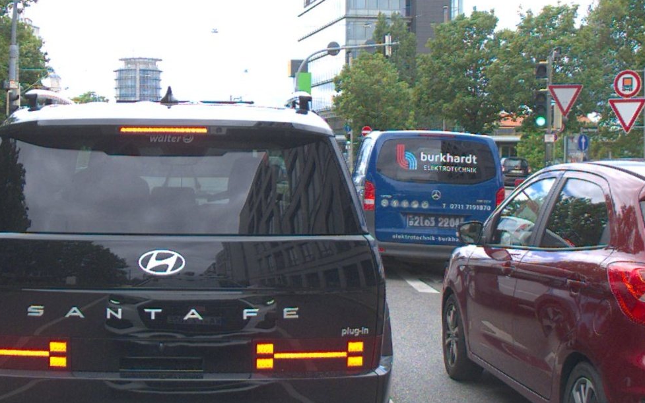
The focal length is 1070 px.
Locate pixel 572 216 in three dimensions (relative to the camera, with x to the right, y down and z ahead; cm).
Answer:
(135, 7, 597)

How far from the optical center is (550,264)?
5.81m

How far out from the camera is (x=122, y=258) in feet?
12.3

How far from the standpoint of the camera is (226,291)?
3753 mm

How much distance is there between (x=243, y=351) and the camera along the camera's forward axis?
3.97 m

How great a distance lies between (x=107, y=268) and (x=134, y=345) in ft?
0.89

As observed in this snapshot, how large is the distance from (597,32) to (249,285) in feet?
201

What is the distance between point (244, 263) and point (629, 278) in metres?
2.08

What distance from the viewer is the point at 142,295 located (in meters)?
3.68

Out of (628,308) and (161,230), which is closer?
(161,230)

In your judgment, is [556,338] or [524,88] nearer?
[556,338]

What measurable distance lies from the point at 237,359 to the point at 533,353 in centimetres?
286

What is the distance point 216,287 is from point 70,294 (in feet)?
1.71

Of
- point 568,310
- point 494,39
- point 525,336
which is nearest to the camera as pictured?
point 568,310

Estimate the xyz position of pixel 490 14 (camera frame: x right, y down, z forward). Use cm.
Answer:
(1006, -1076, 6536)

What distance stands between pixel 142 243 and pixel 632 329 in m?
2.37

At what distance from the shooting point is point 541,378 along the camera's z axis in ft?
19.7

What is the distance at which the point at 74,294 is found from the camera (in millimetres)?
3652

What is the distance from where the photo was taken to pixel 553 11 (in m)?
59.7

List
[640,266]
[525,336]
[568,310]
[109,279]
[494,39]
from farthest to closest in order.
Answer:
[494,39], [525,336], [568,310], [640,266], [109,279]

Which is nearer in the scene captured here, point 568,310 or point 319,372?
point 319,372

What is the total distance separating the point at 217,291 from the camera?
12.3 feet

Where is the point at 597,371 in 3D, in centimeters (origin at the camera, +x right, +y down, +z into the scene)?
(128, 76, 522)
